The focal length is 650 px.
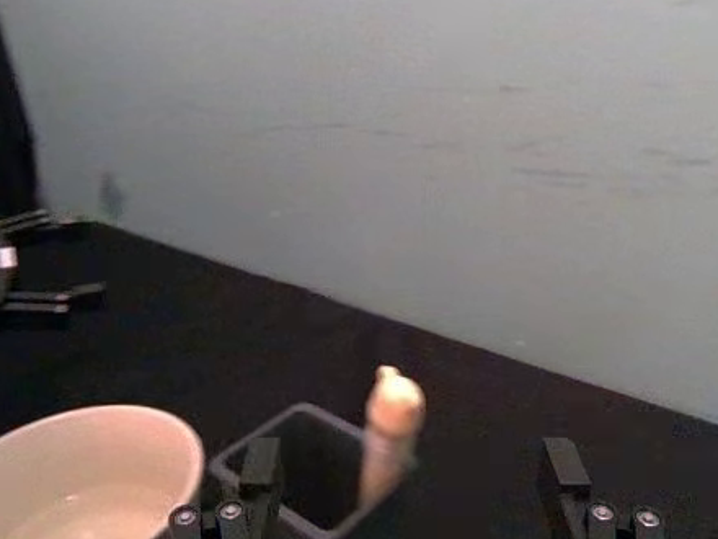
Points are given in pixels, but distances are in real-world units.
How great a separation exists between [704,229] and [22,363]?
1.855 ft

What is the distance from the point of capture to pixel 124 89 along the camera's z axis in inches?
31.04

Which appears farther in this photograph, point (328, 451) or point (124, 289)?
point (124, 289)

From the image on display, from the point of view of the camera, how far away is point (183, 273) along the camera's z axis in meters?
0.743

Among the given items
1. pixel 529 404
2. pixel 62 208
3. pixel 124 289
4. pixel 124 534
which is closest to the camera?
pixel 124 534

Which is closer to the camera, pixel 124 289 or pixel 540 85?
pixel 540 85

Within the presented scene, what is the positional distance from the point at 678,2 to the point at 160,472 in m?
0.408

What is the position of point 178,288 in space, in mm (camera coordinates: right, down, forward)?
(-195, 20, 706)

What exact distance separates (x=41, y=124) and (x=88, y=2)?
0.262 m

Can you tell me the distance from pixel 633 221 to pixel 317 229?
314 millimetres

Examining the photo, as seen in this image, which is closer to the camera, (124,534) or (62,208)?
(124,534)

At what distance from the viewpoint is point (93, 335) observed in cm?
62.4

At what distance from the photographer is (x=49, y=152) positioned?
3.210 ft

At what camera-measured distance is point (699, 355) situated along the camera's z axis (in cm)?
43.7

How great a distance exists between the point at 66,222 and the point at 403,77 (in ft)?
0.931

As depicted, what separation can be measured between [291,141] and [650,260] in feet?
1.152

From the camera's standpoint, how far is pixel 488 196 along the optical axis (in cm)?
50.7

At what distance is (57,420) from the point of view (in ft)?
1.208

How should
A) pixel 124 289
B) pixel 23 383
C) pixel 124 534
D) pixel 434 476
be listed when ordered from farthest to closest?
1. pixel 124 289
2. pixel 23 383
3. pixel 434 476
4. pixel 124 534

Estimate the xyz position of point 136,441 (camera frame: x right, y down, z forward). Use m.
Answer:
(-0.126, 0.098, 0.371)

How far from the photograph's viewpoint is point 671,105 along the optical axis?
0.395 meters

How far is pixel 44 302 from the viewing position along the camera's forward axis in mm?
416

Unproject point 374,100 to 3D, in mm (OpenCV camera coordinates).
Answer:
(13, -145, 548)
